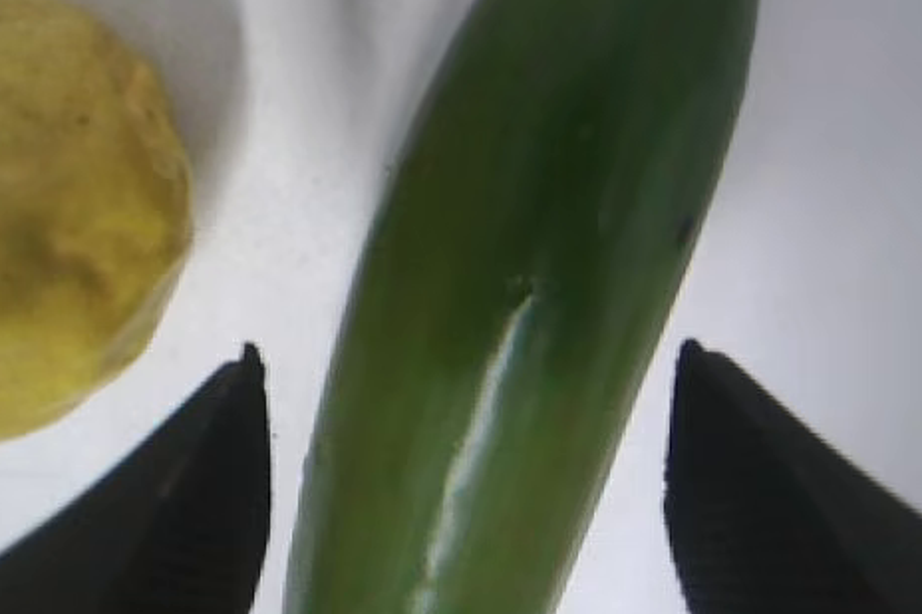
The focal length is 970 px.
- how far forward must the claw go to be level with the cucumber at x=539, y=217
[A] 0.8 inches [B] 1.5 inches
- [A] 0.8 inches
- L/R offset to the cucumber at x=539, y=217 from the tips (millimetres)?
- Right 10 millimetres
